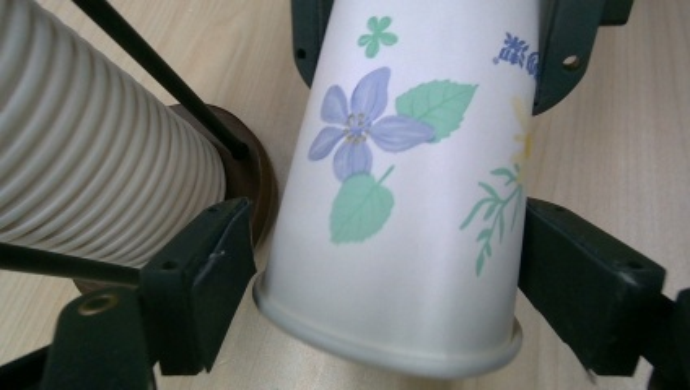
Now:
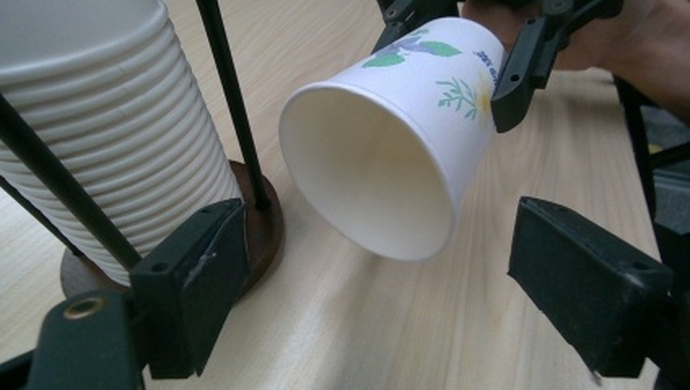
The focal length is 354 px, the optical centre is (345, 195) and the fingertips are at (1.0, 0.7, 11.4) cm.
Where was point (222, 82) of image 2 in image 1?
[122, 44]
